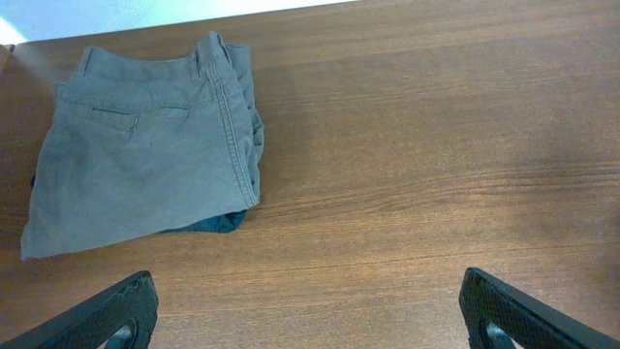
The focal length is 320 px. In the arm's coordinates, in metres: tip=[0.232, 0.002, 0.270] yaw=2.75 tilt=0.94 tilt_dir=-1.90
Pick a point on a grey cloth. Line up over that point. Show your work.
Grey cloth: at (151, 150)
Where the gripper would land: (331, 325)
Gap right in the image ≈ -0.194 m
Gap up in the image ≈ 0.173 m
Image right, in the arm's axes = (cos(yaw), sin(yaw)) = (cos(2.75), sin(2.75)) = (-0.924, 0.382)
Image up, in the arm's axes = (-sin(yaw), cos(yaw)) = (-0.382, -0.924)
Move = gap right × image right + gap up × image up = -0.194 × (-0.924, 0.382) + 0.173 × (-0.382, -0.924) = (0.113, -0.234) m
Goal = tip + move = (0.232, 0.002) + (0.113, -0.234) = (0.345, -0.232) m
Distance to move = √(0.113² + (-0.234)²) = 0.260 m
Lined up before the move (within 0.02 m)? 0.260 ≥ 0.02, so no
